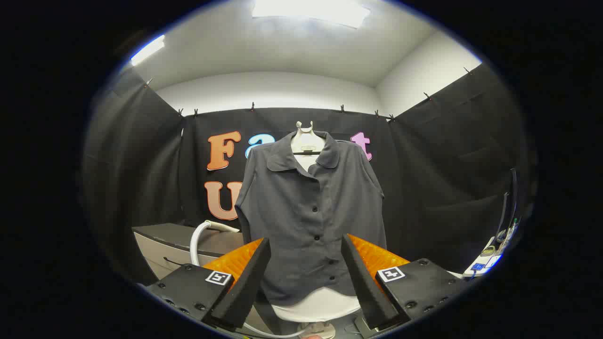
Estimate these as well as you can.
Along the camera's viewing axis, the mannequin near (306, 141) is 0.55 metres out.
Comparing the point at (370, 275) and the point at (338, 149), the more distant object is the point at (338, 149).
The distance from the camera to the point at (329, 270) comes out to 0.41 metres.
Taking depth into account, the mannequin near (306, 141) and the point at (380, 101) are 2.37 metres apart.
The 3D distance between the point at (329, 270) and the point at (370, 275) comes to 0.44 metres.
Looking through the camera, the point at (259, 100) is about 1.80 metres away.
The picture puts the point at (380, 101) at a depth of 2.09 metres.
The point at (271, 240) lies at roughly 0.43 metres from the camera.
